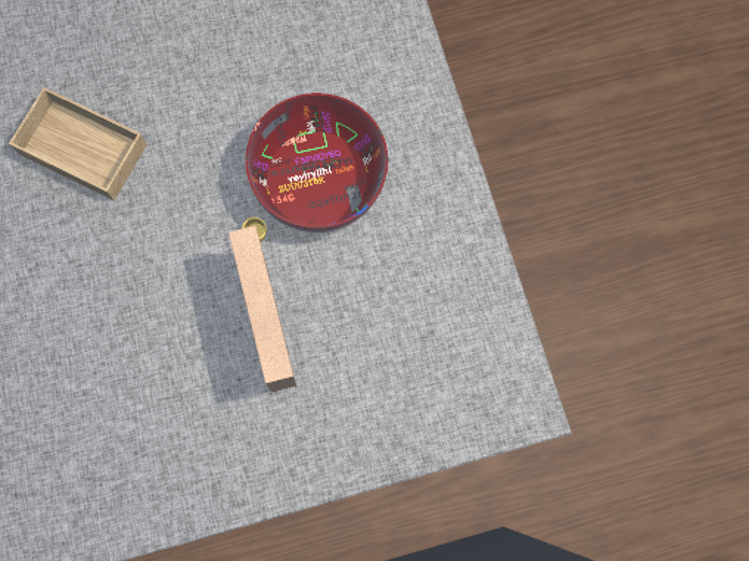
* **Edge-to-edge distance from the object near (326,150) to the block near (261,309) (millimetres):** 33
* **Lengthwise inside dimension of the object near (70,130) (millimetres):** 135
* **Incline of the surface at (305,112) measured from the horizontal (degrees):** 75
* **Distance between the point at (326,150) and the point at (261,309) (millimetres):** 268
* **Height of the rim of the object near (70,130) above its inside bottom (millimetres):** 34
